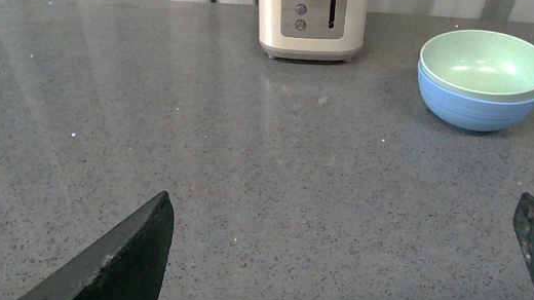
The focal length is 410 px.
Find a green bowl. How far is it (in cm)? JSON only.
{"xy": [492, 66], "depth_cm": 49.8}
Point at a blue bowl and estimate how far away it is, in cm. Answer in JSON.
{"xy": [483, 115], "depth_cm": 40.9}
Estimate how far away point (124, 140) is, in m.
0.418
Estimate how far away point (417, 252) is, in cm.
31.2
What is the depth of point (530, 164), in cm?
40.5
